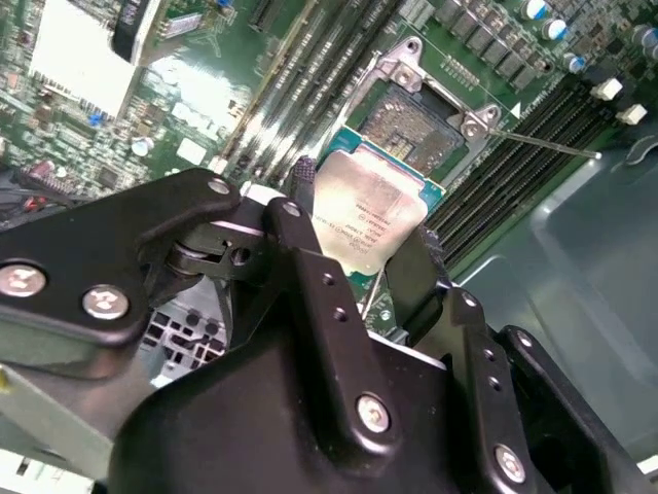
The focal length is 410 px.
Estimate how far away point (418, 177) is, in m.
0.145
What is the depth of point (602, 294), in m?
0.183
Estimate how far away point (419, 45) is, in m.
0.199
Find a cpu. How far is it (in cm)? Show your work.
Pixel: (375, 201)
Edge pixels: (314, 180), (404, 240)
Size in the image = √((404 - 314)² + (240 - 180)²) = 108 px
True size ≈ 4.1 cm
Depth = focal length · true size / size in the image = 410 · 4.1 / 108 = 15.6 cm
